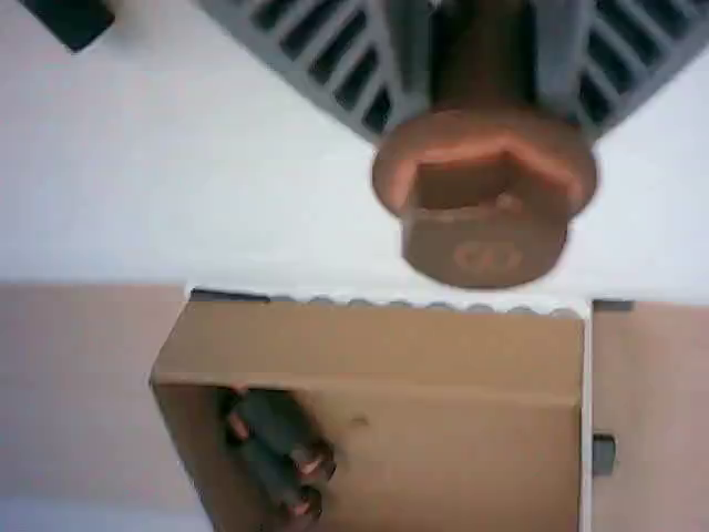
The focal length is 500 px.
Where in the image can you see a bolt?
(484, 204)

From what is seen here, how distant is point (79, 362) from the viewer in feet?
0.97
